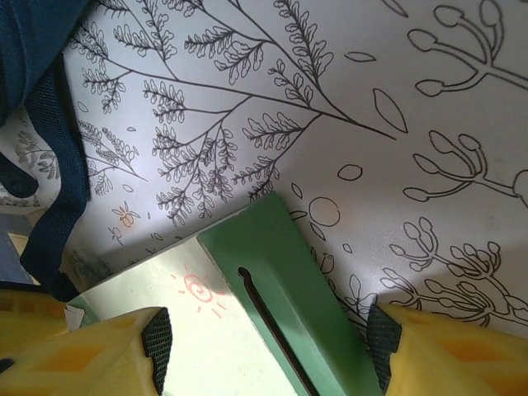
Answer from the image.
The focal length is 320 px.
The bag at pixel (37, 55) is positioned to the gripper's left.
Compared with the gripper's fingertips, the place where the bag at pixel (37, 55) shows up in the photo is higher.
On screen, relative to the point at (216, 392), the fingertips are higher.
